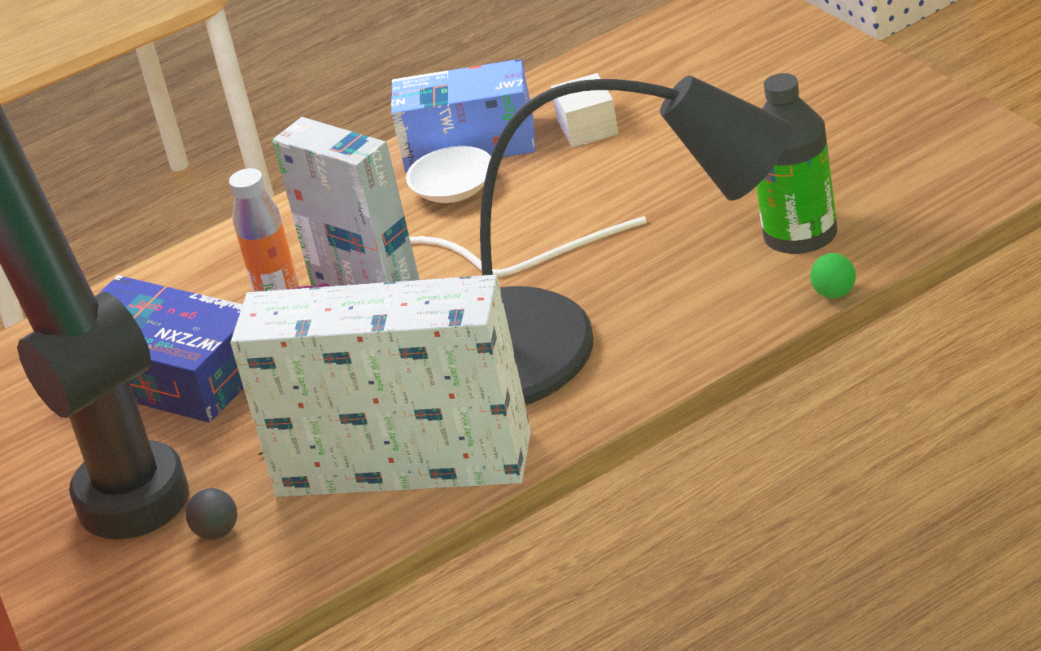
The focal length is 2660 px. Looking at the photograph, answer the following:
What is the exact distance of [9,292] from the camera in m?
3.499

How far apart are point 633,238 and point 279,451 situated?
43.5 cm

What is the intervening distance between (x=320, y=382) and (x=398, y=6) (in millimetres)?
2199

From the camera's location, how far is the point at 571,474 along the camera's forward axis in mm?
2219

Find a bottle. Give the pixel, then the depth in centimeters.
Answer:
[261,234], 241.9 centimeters

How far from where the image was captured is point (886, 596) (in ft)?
9.843

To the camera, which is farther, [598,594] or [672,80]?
[598,594]

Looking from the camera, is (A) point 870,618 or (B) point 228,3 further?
(B) point 228,3

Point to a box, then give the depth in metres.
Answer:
(345,205), 2.318 metres

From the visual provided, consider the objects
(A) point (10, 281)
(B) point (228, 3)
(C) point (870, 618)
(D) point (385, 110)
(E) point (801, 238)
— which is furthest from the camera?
(B) point (228, 3)

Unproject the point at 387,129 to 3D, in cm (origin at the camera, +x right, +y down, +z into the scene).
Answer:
(-20.0, -29.4, 399.0)

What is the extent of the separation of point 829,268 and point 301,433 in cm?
48.4

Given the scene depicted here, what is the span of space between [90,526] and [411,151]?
22.14 inches

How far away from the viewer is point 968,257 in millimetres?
2378

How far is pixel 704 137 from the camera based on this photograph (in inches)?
84.32

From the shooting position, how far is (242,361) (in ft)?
7.078

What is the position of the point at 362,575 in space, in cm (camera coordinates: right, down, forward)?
(-12.8, 20.2, 214.4)

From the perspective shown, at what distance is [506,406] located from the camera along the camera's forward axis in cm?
216.0

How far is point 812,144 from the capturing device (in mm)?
2336
